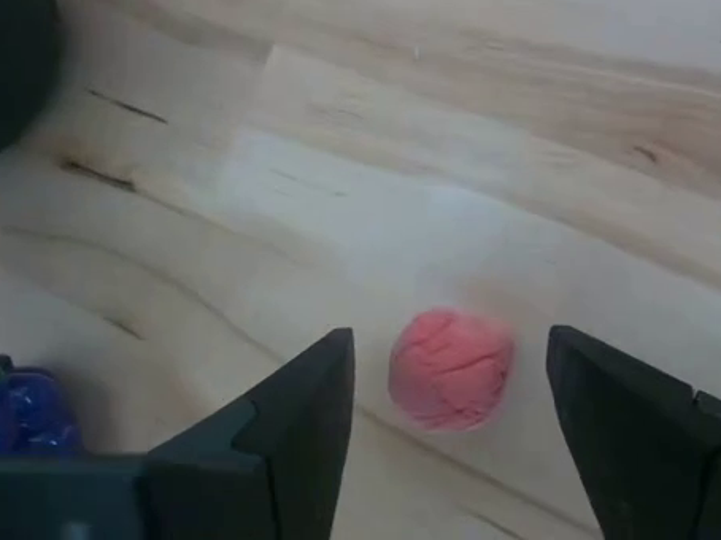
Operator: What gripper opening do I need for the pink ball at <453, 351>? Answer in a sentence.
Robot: I'd estimate 2.6cm.
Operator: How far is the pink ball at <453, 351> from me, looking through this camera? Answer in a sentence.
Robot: I'd estimate 11.6cm.
